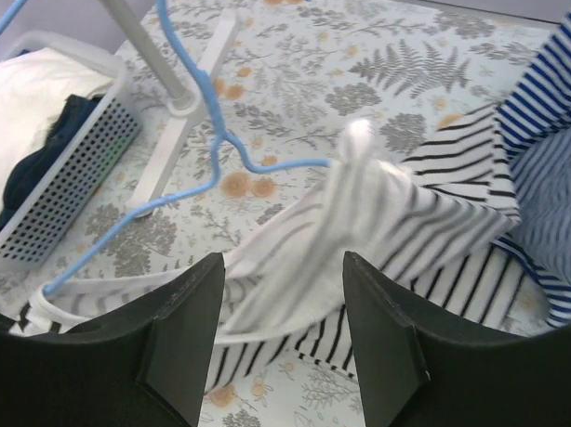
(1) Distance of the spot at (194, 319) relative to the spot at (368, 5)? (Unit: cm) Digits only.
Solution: 60
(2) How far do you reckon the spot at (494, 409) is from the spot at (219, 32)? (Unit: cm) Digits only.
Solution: 65
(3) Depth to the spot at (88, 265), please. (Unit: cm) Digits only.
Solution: 51
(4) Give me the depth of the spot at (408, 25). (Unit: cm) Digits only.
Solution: 52
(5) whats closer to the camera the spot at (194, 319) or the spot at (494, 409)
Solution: spot at (494, 409)
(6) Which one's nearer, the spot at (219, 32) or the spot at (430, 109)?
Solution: spot at (430, 109)
